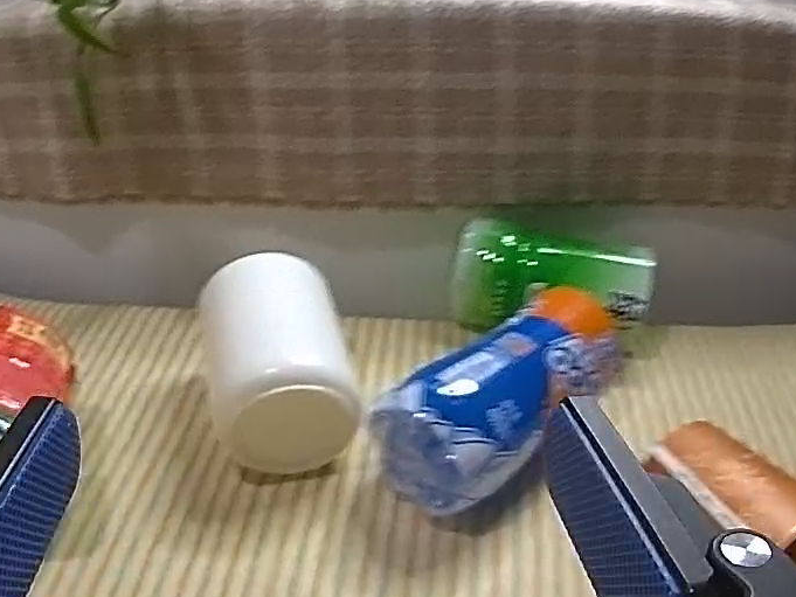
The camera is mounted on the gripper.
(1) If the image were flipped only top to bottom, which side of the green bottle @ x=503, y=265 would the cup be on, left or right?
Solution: left
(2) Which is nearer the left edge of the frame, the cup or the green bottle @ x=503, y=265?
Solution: the cup
